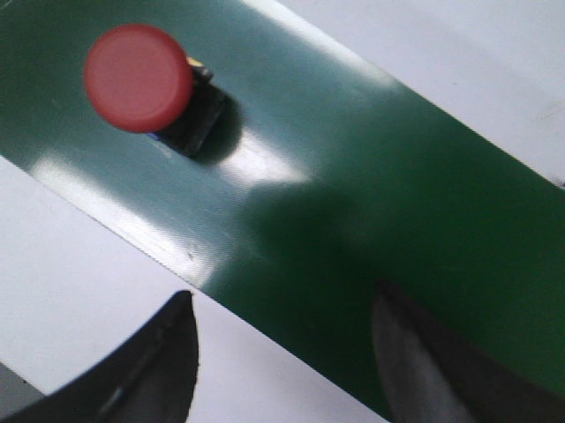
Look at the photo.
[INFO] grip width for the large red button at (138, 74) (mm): 38
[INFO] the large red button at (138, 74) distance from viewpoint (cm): 16
